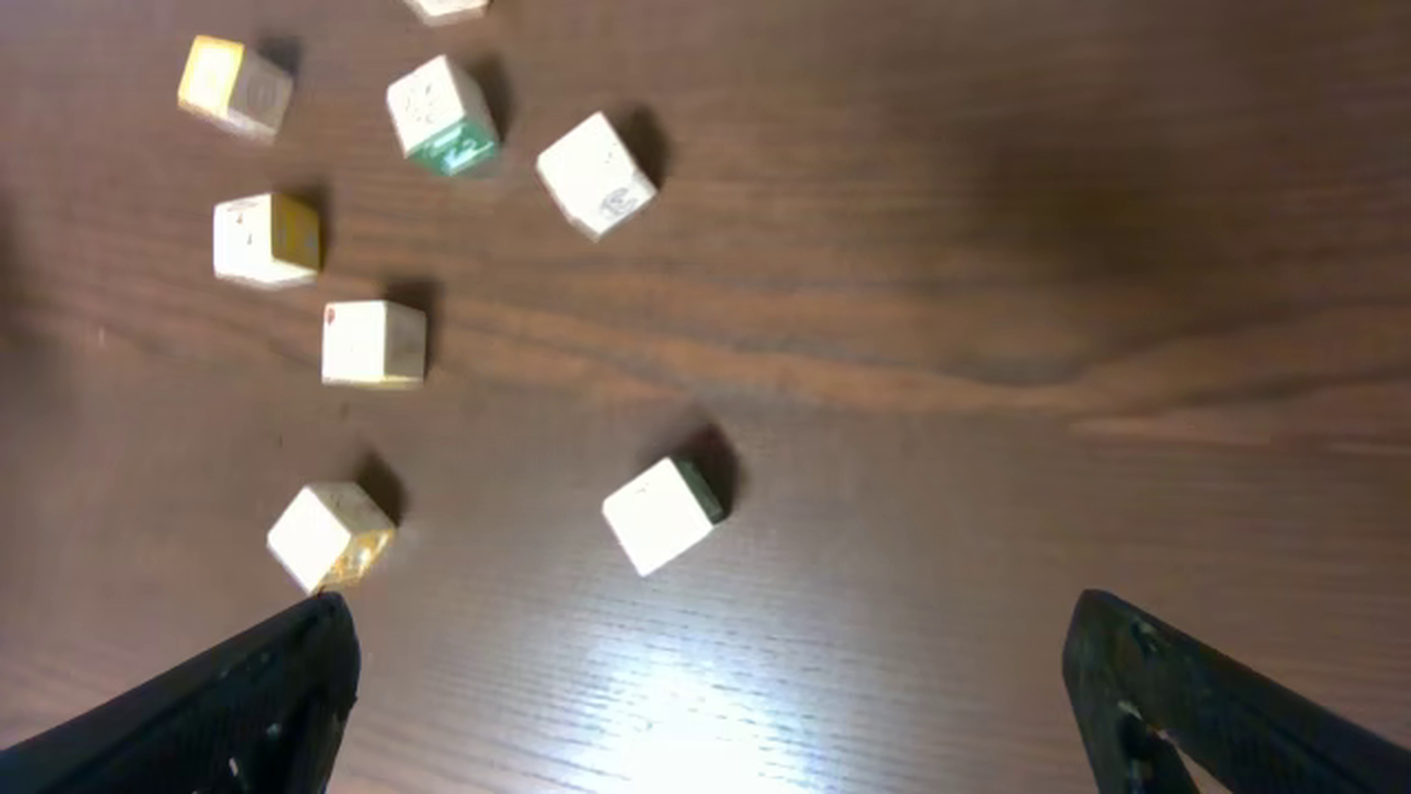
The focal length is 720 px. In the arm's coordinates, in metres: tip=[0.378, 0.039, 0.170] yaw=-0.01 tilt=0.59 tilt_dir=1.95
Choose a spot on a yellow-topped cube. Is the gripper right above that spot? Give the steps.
Yellow-topped cube: at (237, 89)
Spot straight below the gripper: (817, 542)
Offset right in the image ≈ -0.252 m
Offset up in the image ≈ 0.193 m
Image right, in the arm's axes = (cos(yaw), sin(yaw)) = (cos(-0.01), sin(-0.01)) = (1.000, -0.010)
Image up, in the arm's axes = (-sin(yaw), cos(yaw)) = (0.010, 1.000)
Move = offset right * image right + offset up * image up = -0.252 * (1.000, -0.010) + 0.193 * (0.010, 1.000) = (-0.250, 0.196) m
Goal = tip + move = (0.378, 0.039) + (-0.250, 0.196) = (0.128, 0.235) m
Length of the move = sqrt((-0.250)^2 + 0.196^2) = 0.318 m
Lined up (within 0.02 m)? 0.318 >= 0.02, so no
